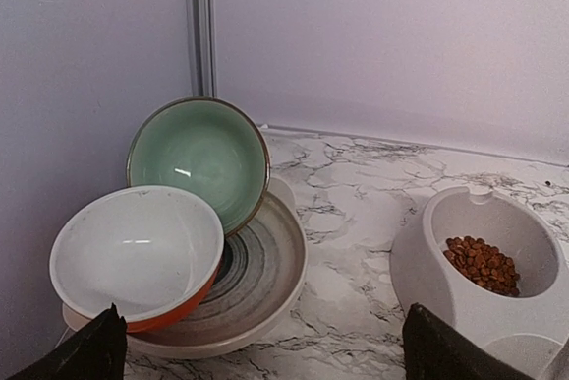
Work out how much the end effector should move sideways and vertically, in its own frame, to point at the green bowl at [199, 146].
0.055 meters to the left and 0.022 meters down
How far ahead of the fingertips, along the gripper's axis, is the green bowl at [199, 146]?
0.203 meters
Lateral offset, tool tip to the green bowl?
0.055 meters to the left
